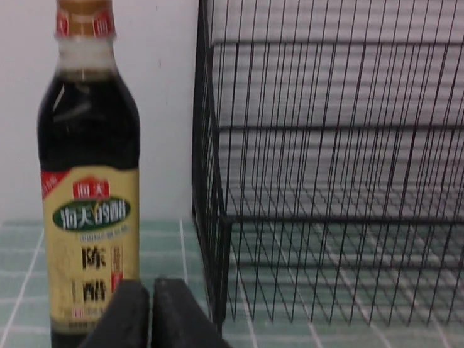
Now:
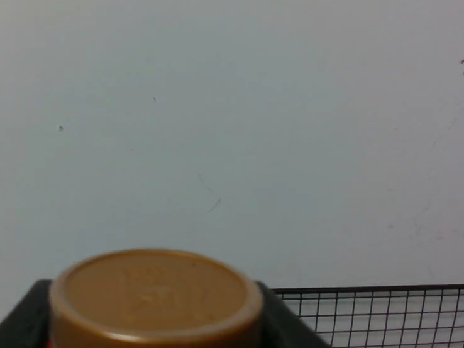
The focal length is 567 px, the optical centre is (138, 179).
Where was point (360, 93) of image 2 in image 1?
out of view
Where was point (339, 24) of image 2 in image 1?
out of view
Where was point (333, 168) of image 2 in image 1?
out of view
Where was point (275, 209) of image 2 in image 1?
out of view
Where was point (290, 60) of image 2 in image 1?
out of view
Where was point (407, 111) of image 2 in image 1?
out of view
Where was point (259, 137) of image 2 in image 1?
out of view
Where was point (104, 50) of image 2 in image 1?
out of view
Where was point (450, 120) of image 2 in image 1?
out of view
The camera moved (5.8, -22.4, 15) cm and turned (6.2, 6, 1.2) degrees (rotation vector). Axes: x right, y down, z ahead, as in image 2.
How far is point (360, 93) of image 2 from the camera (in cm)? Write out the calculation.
Same point in image 1: out of view, so can't triangulate
Depth: about 38.2 cm
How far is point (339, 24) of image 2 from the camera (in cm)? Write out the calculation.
Same point in image 1: out of view, so can't triangulate
Depth: about 36.6 cm
